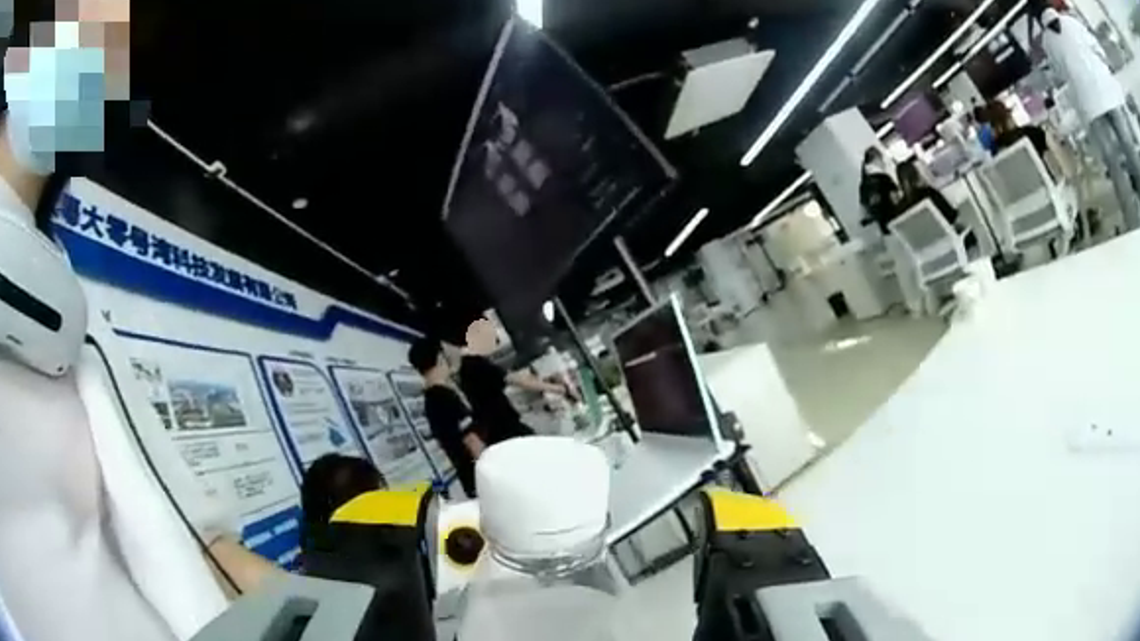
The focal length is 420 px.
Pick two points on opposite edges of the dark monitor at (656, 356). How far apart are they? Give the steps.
Actual size: about 22.0 cm
Endpoints: (642, 313), (682, 435)
Size in the image = sqrt((682 - 642)^2 + (435 - 313)^2) = 128 px
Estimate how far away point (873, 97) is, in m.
4.22
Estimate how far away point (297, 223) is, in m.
2.57
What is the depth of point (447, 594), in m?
0.17
